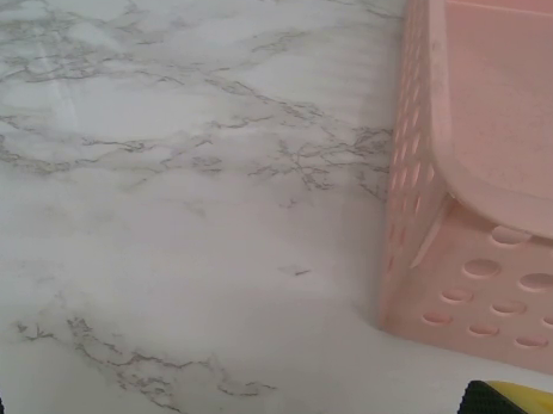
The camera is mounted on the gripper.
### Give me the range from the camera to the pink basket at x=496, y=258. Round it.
I'd estimate 11 centimeters.

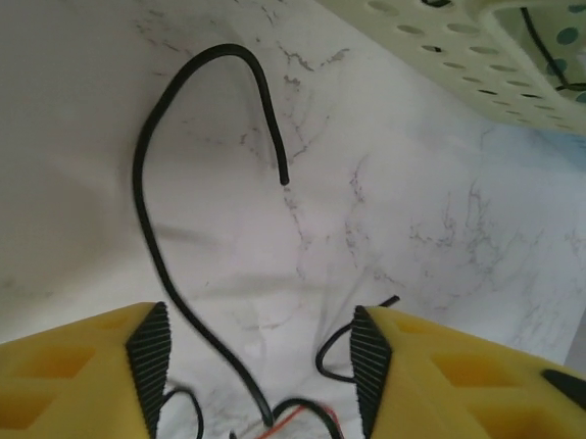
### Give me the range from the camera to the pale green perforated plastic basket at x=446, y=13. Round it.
I'd estimate 9 centimeters.

